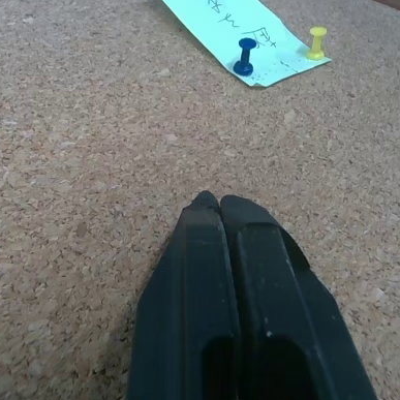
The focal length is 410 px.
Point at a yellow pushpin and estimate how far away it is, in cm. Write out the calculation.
Position in the image: (318, 41)
Edges: (315, 59), (316, 26)
Size in the image = sqrt((316 - 315)^2 + (59 - 26)^2) = 33 px
Physical size ≈ 1.4 cm
Distance from the camera = focal length * physical size / size in the image = 410 * 1.4 / 33 = 17.4 cm
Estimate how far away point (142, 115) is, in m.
0.134
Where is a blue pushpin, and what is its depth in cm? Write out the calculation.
Position in the image: (246, 57)
Edges: (242, 75), (247, 38)
Size in the image = sqrt((247 - 242)^2 + (75 - 38)^2) = 37 px
Physical size ≈ 1.4 cm
Distance from the camera = focal length * physical size / size in the image = 410 * 1.4 / 37 = 15.5 cm
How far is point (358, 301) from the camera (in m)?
0.100
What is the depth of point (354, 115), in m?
0.153
